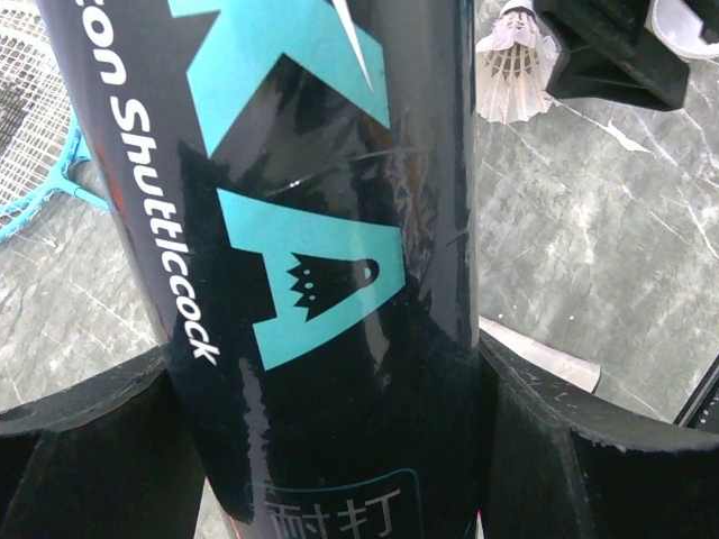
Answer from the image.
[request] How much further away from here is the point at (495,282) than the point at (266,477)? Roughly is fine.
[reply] About 233mm.
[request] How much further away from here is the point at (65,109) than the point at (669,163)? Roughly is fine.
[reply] About 82mm.
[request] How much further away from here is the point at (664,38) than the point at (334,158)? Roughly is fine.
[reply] About 272mm.
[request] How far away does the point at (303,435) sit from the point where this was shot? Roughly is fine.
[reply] About 82mm.
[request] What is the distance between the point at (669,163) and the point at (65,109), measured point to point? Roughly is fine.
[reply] About 462mm.
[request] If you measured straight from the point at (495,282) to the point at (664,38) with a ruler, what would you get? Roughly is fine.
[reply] About 211mm.
